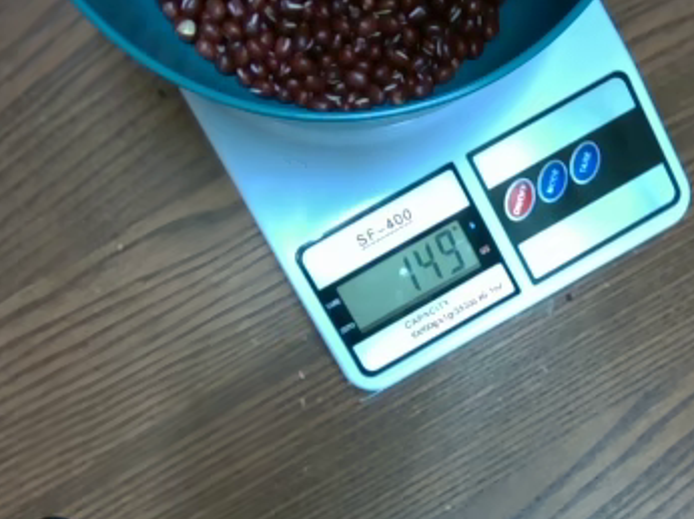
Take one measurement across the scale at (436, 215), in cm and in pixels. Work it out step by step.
Actual size ~ 15.0 cm
Opposite edges: (273, 247), (626, 51)
Size in the image = sqrt((626 - 273)**2 + (247 - 51)**2) = 404 px
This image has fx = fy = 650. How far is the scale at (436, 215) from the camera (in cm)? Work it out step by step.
Depth = focal length * actual size / size in the image = 650 * 15.0 / 404 = 24.1 cm
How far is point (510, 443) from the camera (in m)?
0.26
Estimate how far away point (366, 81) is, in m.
0.21
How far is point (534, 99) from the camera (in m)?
0.24
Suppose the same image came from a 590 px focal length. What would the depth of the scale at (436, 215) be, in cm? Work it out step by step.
Depth = focal length * actual size / size in the image = 590 * 15.0 / 404 = 21.9 cm
